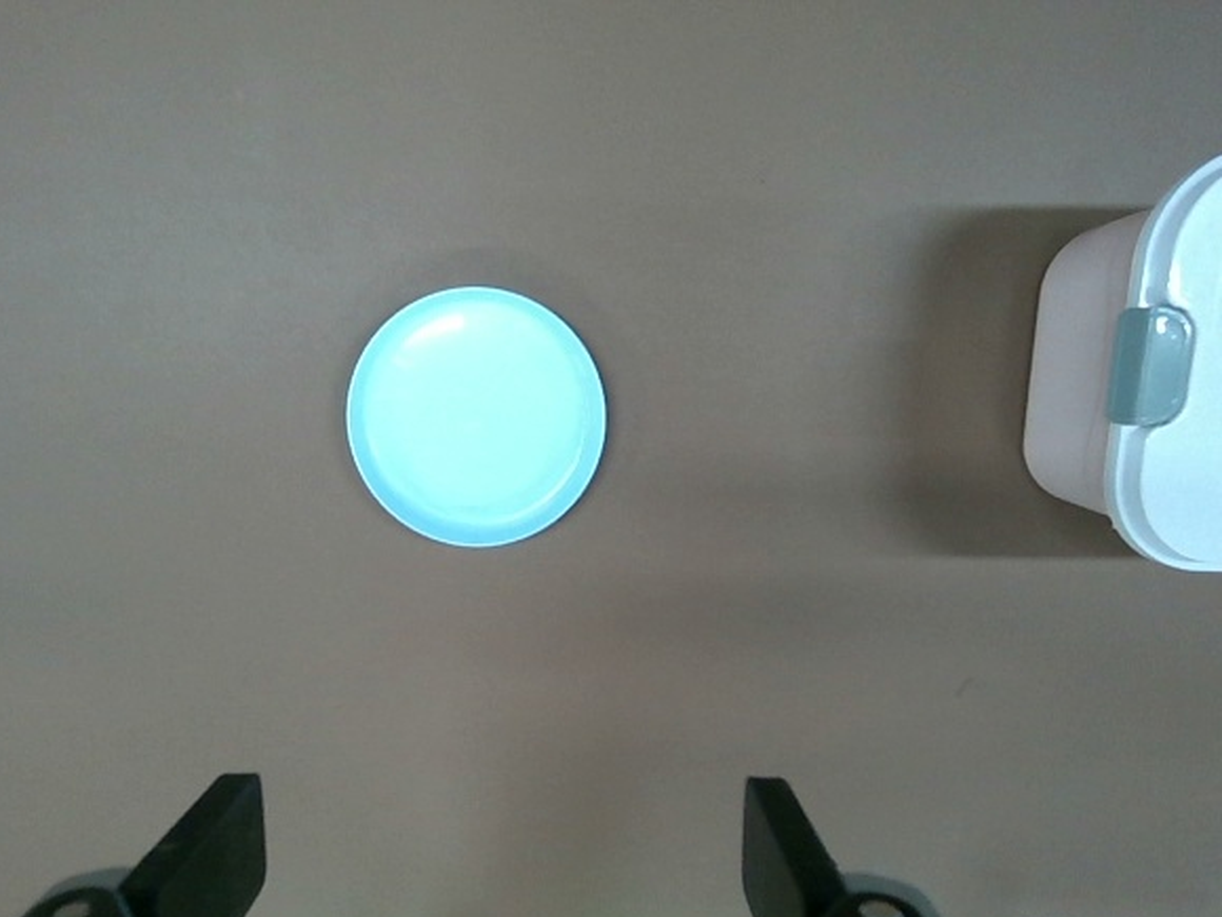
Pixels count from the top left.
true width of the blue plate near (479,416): 18.7 centimeters.
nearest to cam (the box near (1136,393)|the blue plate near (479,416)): The box.
